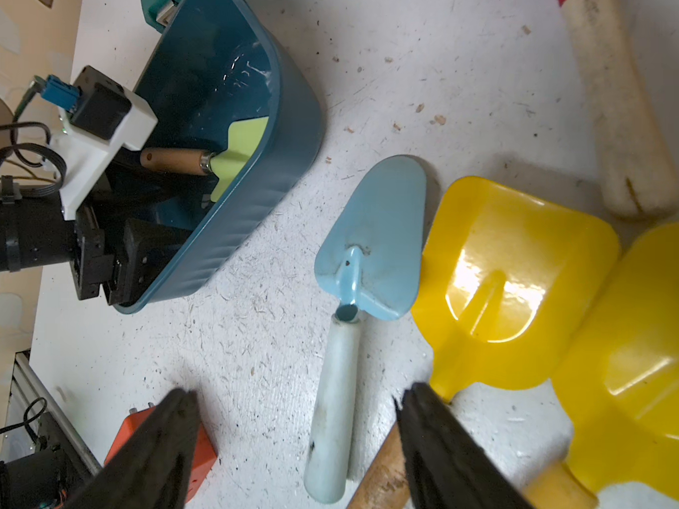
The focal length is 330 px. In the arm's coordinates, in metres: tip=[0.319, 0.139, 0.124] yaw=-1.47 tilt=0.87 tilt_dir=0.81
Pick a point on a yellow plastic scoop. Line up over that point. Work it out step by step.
Yellow plastic scoop: pixel (656, 380)
Going straight down, the gripper lands at: (422, 343)
Gap right in the picture ≈ 0.088 m
Gap up in the picture ≈ -0.001 m
Picture right, in the arm's axes = (cos(yaw), sin(yaw)) = (cos(-1.47), sin(-1.47)) = (0.101, -0.995)
Picture up, in the arm's axes = (-sin(yaw), cos(yaw)) = (0.995, 0.101)
Move = gap right * picture right + gap up * picture up = 0.088 * (0.101, -0.995) + (-0.001) * (0.995, 0.101) = (0.008, -0.088) m
New position = tip + move = (0.319, 0.139) + (0.008, -0.088) = (0.327, 0.051) m
Length of the move = sqrt(0.008^2 + (-0.088)^2) = 0.088 m
Already lined up (within 0.02 m)? 0.088 >= 0.02, so no
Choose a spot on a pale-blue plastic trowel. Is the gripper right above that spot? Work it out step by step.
Pale-blue plastic trowel: pixel (371, 250)
Going straight down, the gripper lands at: (422, 343)
Gap right in the picture ≈ -0.017 m
Gap up in the picture ≈ 0.048 m
Picture right, in the arm's axes = (cos(yaw), sin(yaw)) = (cos(-1.47), sin(-1.47)) = (0.101, -0.995)
Picture up, in the arm's axes = (-sin(yaw), cos(yaw)) = (0.995, 0.101)
Move = gap right * picture right + gap up * picture up = -0.017 * (0.101, -0.995) + 0.048 * (0.995, 0.101) = (0.046, 0.022) m
New position = tip + move = (0.319, 0.139) + (0.046, 0.022) = (0.365, 0.161) m
Length of the move = sqrt(0.046^2 + 0.022^2) = 0.051 m
Lined up (within 0.02 m)? 0.051 >= 0.02, so no
